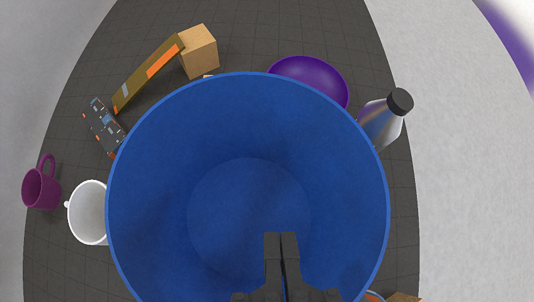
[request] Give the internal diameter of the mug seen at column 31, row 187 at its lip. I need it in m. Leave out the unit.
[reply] 0.065
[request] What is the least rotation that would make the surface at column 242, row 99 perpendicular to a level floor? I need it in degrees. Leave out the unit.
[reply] 9
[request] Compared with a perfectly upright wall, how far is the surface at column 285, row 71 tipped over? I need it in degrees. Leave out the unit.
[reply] 46
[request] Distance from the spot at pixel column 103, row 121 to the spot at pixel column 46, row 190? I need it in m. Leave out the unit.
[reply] 0.165
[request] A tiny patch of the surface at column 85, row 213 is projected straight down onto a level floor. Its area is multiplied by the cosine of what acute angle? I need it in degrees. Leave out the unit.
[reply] 90
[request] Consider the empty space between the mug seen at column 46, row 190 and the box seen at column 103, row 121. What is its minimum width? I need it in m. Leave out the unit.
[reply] 0.100
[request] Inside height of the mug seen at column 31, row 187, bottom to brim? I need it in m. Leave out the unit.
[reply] 0.054
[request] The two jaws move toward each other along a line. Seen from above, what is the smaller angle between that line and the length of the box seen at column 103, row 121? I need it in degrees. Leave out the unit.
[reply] 42
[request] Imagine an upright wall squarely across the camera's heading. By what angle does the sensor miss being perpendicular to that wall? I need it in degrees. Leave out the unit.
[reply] 21
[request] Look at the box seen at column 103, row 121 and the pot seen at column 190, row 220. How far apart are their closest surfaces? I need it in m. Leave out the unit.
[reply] 0.113
